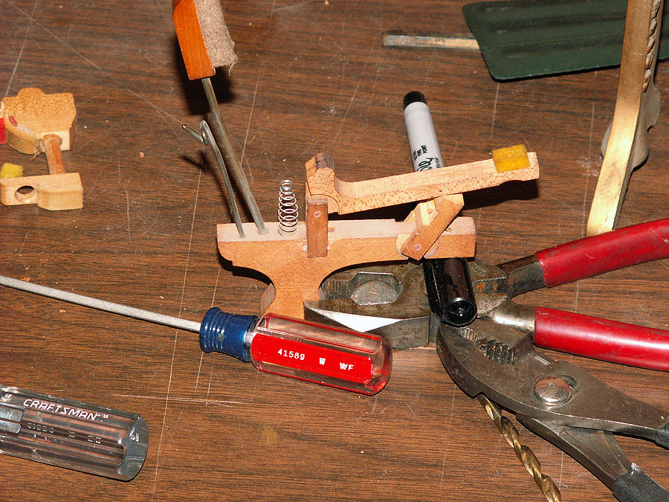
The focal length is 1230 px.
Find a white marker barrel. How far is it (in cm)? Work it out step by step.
Pixel: (421, 133)
Endpoints: (412, 91), (429, 168)
Size in the image = sqrt((429 - 412)**2 + (168 - 91)**2) = 79 px
Real size ~ 3.2 cm
Distance = focal length * real size / size in the image = 1230 * 3.2 / 79 = 49.8 cm
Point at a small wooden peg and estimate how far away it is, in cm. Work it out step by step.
Pixel: (429, 224)
Endpoints: (402, 253), (459, 193)
Size in the image = sqrt((459 - 402)**2 + (253 - 193)**2) = 83 px
Real size ~ 2.9 cm
Distance = focal length * real size / size in the image = 1230 * 2.9 / 83 = 43.0 cm
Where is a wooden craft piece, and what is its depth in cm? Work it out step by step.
Pixel: (342, 253)
Endpoints: (226, 258), (473, 236)
Size in the image = sqrt((473 - 226)**2 + (258 - 236)**2) = 248 px
Real size ~ 9.0 cm
Distance = focal length * real size / size in the image = 1230 * 9.0 / 248 = 44.6 cm
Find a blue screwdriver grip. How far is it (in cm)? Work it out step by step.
Pixel: (227, 333)
Endpoints: (200, 325), (250, 347)
Size in the image = sqrt((250 - 200)**2 + (347 - 325)**2) = 55 px
Real size ~ 2.0 cm
Distance = focal length * real size / size in the image = 1230 * 2.0 / 55 = 44.7 cm
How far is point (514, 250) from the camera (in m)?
0.494
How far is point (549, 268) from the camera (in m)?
0.463
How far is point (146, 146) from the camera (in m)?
0.530
